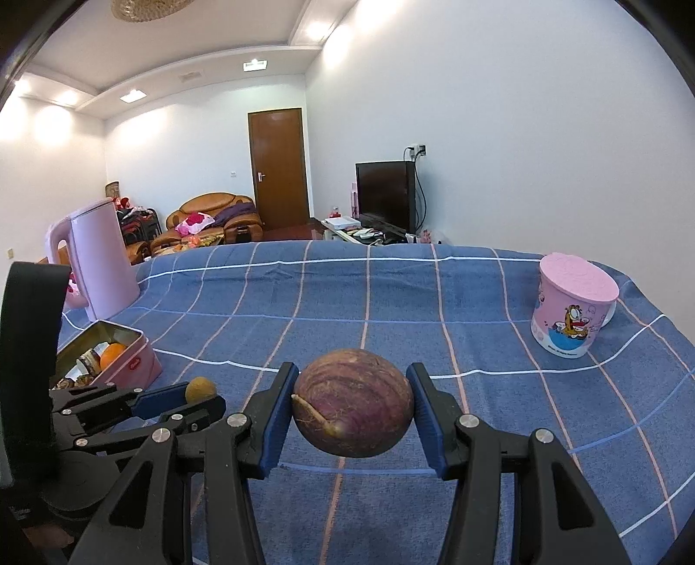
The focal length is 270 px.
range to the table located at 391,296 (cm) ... 32.5
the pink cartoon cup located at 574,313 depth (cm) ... 18.9
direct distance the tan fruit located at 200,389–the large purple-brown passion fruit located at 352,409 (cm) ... 12.9
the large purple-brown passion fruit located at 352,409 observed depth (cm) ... 8.4
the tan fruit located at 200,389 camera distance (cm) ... 15.6
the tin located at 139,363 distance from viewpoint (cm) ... 20.1
